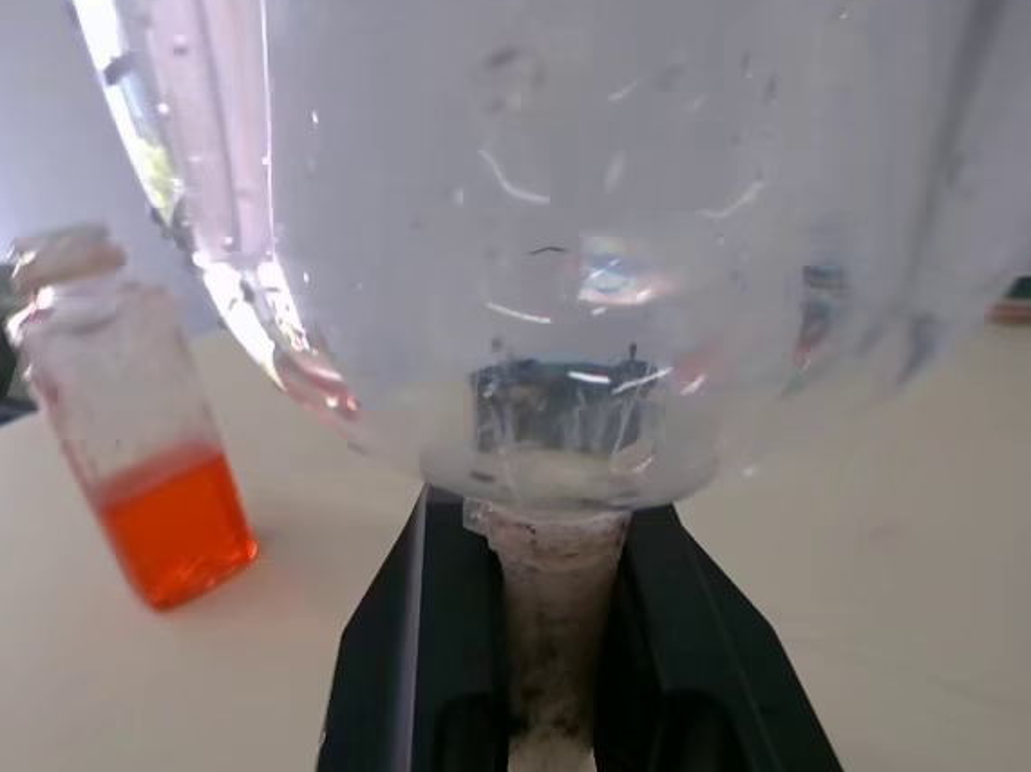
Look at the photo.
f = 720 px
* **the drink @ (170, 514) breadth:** 5.4cm
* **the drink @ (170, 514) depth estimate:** 30.7cm
